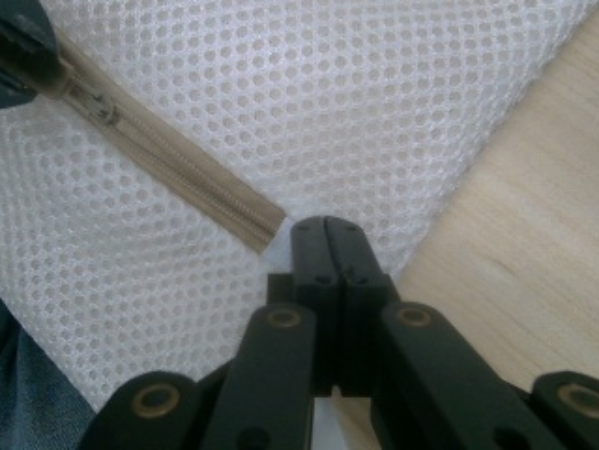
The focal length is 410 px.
The tan zipper at (171, 164) has a depth from the camera of 11.1 cm.
The image puts the surface at (534, 308) at a depth of 10.7 cm.
Along the camera's viewing axis, the surface at (487, 34) is 10.6 cm out.
The camera is separated from the surface at (158, 199) by 10.9 cm.
